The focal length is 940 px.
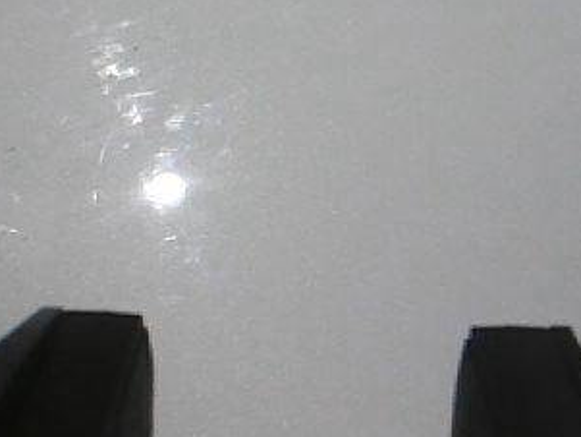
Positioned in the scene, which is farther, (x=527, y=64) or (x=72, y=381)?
(x=527, y=64)

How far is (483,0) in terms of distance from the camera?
1.471ft

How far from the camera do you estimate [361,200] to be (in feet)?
1.288

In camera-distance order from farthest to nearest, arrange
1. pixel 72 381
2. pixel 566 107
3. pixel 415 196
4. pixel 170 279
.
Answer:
pixel 566 107
pixel 415 196
pixel 170 279
pixel 72 381

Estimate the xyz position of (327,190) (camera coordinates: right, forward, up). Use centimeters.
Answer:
(1.5, 39.4, 1.2)

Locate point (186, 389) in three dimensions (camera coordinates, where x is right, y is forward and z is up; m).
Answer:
(-0.038, 0.351, -0.062)

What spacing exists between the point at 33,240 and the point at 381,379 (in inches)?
5.71

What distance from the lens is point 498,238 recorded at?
38.7 cm

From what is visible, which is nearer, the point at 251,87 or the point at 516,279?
the point at 516,279

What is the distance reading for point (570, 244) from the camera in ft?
1.274

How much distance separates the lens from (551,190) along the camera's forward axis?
0.400m

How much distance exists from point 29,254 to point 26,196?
0.026 m

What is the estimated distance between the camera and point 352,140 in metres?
0.406

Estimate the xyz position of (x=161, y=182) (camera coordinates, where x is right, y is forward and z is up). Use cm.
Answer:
(-5.3, 39.1, 1.5)

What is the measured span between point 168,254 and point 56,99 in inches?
3.52

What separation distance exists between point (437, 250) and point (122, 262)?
0.412 feet

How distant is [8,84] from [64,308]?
0.377 ft

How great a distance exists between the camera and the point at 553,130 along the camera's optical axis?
1.361ft

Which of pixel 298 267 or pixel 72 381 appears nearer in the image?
pixel 72 381

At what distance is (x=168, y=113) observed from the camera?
40.8cm

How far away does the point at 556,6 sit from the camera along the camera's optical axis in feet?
1.473

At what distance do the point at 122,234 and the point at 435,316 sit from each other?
0.127m

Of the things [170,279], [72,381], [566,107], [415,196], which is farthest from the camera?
[566,107]
